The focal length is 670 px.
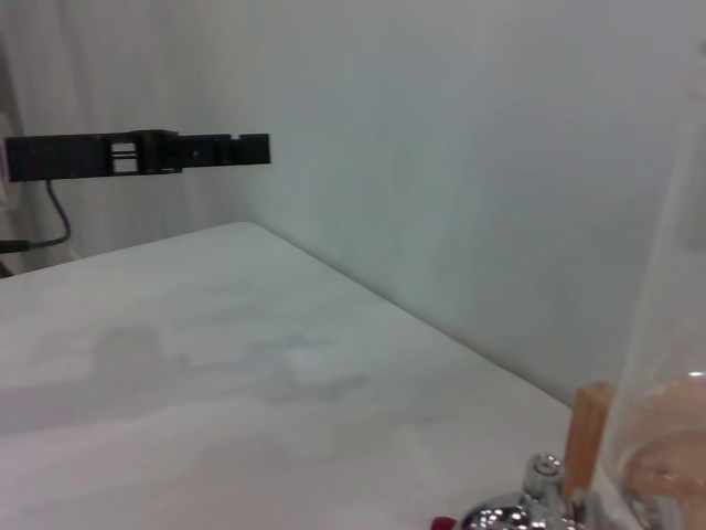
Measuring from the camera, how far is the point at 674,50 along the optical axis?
393 mm

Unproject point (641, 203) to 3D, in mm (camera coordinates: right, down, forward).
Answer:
(185, -41, 443)

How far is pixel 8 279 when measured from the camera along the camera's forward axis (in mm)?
721

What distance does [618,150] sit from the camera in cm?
44.1

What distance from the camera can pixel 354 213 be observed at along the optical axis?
2.251 feet

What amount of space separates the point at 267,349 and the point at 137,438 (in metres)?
0.145

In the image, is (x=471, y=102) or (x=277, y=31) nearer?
(x=471, y=102)

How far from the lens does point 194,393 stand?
54.7 centimetres

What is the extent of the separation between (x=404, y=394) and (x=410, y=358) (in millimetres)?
53

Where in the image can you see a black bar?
[137, 152]

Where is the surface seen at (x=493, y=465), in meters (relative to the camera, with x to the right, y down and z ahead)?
(0.095, 0.142, 0.482)

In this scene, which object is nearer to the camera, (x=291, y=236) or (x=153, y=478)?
(x=153, y=478)

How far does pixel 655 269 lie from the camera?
454 mm

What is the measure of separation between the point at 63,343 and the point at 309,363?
225 mm

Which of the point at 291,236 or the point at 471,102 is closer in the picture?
the point at 471,102

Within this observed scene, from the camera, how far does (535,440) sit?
0.508 meters

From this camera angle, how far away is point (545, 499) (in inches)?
9.63

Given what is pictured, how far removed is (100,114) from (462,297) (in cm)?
79.8
